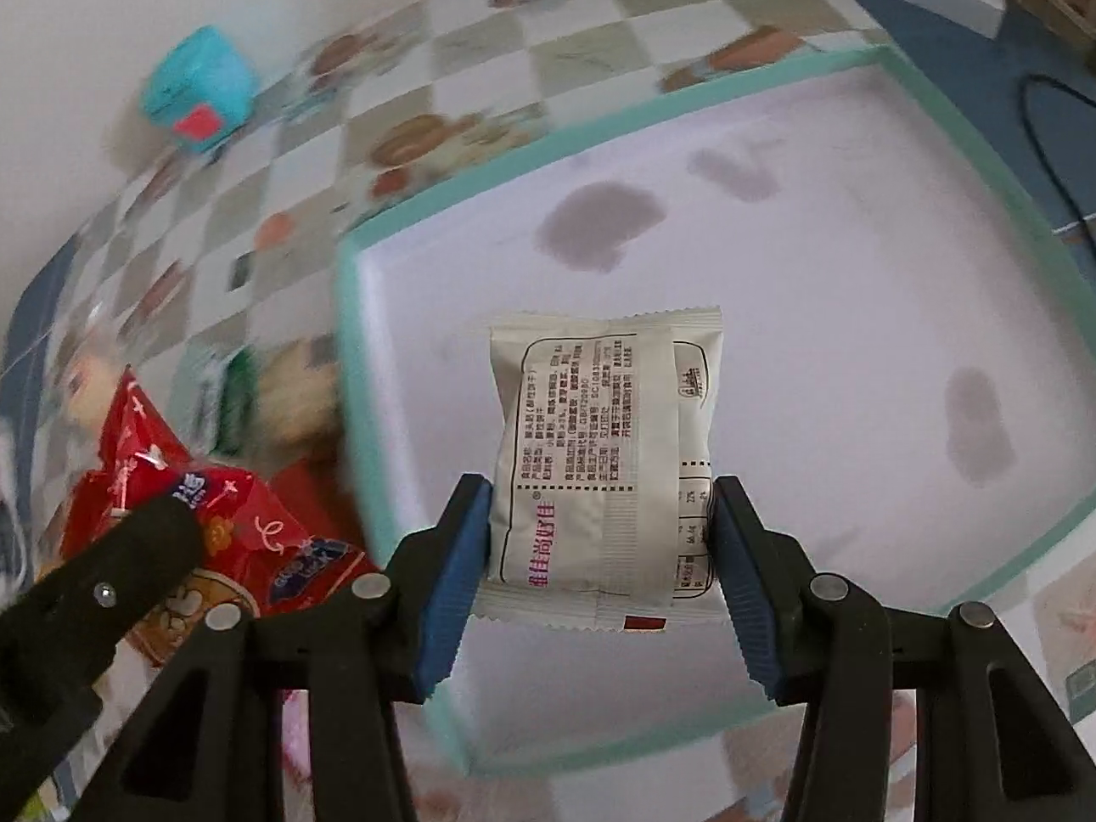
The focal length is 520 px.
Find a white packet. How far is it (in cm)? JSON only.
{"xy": [595, 515], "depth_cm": 10.8}
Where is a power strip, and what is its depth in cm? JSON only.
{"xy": [973, 1], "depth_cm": 22.5}
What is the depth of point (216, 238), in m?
0.296
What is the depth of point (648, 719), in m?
0.151
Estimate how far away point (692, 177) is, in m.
0.229
